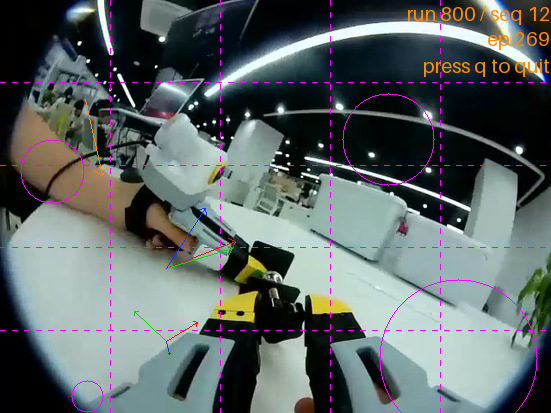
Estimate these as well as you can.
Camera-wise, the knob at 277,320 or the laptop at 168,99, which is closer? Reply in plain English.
Comparing how far the knob at 277,320 and the laptop at 168,99 are from the camera, the nearer is the knob.
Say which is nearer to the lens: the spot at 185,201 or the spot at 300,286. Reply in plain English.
Of the spot at 185,201 and the spot at 300,286, the camera is closer to the spot at 185,201.
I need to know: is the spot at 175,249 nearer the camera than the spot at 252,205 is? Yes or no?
Yes.
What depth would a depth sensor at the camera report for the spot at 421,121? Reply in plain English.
Relative to the camera, the spot at 421,121 sits at a depth of 196.9 cm.
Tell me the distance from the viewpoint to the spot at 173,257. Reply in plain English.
The estimated depth of the spot at 173,257 from the camera is 17.1 cm.
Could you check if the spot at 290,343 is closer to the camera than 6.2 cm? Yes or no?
No.
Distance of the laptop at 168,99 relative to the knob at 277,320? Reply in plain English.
Straight-line distance, the knob at 277,320 to the laptop at 168,99: 86.0 cm.
